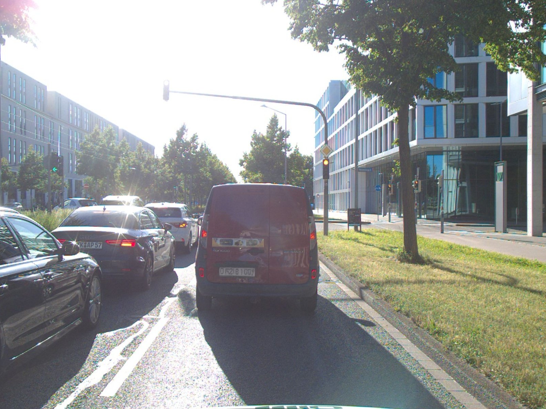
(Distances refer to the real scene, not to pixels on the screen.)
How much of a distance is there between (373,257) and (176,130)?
190 feet

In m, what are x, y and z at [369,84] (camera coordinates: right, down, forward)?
(2.49, -2.95, 14.23)

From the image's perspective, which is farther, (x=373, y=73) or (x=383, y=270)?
(x=373, y=73)

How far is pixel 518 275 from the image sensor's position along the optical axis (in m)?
11.3

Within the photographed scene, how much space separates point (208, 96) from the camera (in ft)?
77.0

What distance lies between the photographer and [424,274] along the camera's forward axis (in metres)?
10.9

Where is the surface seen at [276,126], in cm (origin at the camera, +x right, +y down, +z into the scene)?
(50, -918, 6828)

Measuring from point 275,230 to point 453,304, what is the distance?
267 cm

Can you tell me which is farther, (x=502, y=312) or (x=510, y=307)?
(x=510, y=307)

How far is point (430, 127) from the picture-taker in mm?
49729

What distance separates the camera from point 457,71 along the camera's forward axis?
45.5 feet

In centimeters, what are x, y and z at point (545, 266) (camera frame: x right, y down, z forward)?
(718, 155, 1458)

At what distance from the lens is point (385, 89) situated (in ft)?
44.7

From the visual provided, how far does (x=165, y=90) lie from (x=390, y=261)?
13707 mm

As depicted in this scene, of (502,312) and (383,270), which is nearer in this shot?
(502,312)

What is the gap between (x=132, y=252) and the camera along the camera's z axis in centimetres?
894

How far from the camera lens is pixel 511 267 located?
1319 centimetres

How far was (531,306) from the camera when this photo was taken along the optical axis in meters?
7.80

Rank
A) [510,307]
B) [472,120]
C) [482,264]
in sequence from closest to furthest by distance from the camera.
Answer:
[510,307]
[482,264]
[472,120]

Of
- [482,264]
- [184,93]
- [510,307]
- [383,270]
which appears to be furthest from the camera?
[184,93]

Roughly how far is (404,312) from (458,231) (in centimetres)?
2739

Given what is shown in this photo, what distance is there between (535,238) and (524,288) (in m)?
18.7

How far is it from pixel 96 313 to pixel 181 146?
62.2 m
